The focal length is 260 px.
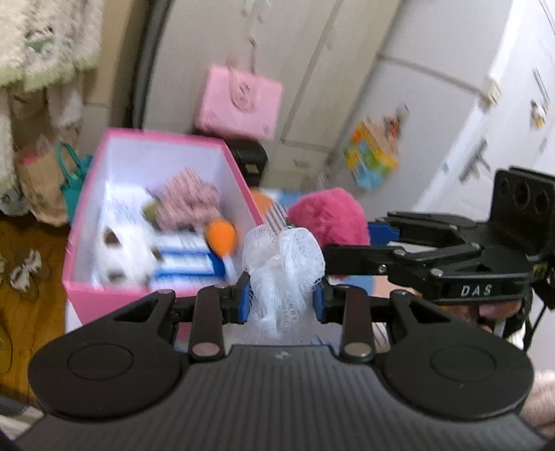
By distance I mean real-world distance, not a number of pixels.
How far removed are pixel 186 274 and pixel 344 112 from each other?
4.122 feet

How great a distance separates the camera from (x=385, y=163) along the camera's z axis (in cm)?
101.1

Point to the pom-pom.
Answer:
(330, 215)

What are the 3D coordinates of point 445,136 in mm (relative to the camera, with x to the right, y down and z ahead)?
(636, -296, 816)

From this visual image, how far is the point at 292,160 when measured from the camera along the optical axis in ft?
4.526

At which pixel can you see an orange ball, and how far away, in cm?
[222, 236], 33.7 cm

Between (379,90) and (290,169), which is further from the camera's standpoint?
(290,169)

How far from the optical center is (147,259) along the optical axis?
24.3 centimetres

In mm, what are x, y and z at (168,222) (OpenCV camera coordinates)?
(-148, 11, 322)

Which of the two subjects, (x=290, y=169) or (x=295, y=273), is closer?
(x=295, y=273)

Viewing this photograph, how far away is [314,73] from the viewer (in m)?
1.076

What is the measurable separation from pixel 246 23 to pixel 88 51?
24.53 inches

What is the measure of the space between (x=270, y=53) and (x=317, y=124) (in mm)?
465

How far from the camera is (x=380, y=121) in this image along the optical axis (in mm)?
1079

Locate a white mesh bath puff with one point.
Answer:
[283, 263]

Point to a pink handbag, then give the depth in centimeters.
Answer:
(239,101), 93.6 centimeters

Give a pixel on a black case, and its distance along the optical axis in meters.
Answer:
[250,160], 1.006 meters

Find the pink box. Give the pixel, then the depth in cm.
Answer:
(86, 291), 14.6 cm

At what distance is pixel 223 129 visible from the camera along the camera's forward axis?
37.13 inches

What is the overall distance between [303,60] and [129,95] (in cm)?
85.3

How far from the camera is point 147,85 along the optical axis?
83.0cm

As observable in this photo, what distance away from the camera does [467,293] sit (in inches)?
4.33

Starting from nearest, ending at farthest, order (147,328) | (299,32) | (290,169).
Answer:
(147,328) → (299,32) → (290,169)
